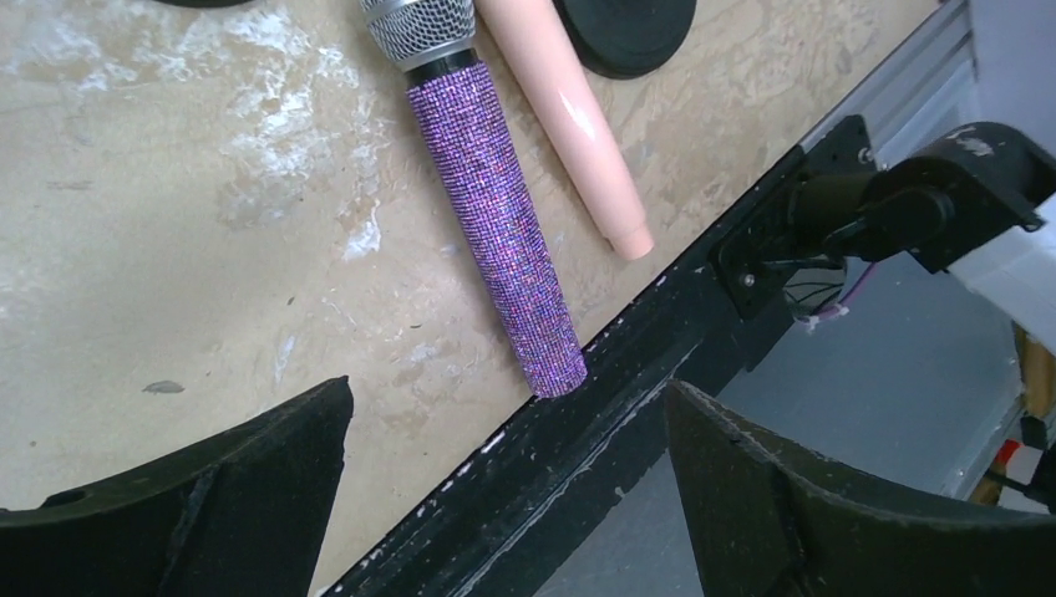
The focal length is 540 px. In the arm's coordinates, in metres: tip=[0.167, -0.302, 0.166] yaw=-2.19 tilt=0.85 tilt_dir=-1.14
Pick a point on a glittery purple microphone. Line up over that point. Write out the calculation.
Glittery purple microphone: at (424, 30)
Where the gripper would land: (373, 313)
Offset right in the image ≈ 0.014 m
Offset up in the image ≈ 0.129 m
Image right, in the arm's axes = (cos(yaw), sin(yaw)) = (cos(-2.19), sin(-2.19)) = (-0.580, -0.814)
Image up, in the arm's axes = (-sin(yaw), cos(yaw)) = (0.814, -0.580)
Move = offset right * image right + offset up * image up = 0.014 * (-0.580, -0.814) + 0.129 * (0.814, -0.580) = (0.097, -0.086) m
New position = tip + move = (0.167, -0.302) + (0.097, -0.086) = (0.264, -0.388) m
Length of the move = sqrt(0.097^2 + (-0.086)^2) = 0.130 m
Lined up already (within 0.02 m)? 0.130 >= 0.02, so no
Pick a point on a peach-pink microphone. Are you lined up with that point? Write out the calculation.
Peach-pink microphone: at (580, 152)
Where the gripper would land: (373, 313)
Offset right in the image ≈ 0.111 m
Offset up in the image ≈ 0.088 m
Image right, in the arm's axes = (cos(yaw), sin(yaw)) = (cos(-2.19), sin(-2.19)) = (-0.580, -0.814)
Image up, in the arm's axes = (-sin(yaw), cos(yaw)) = (0.814, -0.580)
Move = offset right * image right + offset up * image up = 0.111 * (-0.580, -0.814) + 0.088 * (0.814, -0.580) = (0.007, -0.141) m
New position = tip + move = (0.167, -0.302) + (0.007, -0.141) = (0.174, -0.443) m
Length of the move = sqrt(0.007^2 + (-0.141)^2) = 0.141 m
Lined up (within 0.02 m)? 0.141 >= 0.02, so no
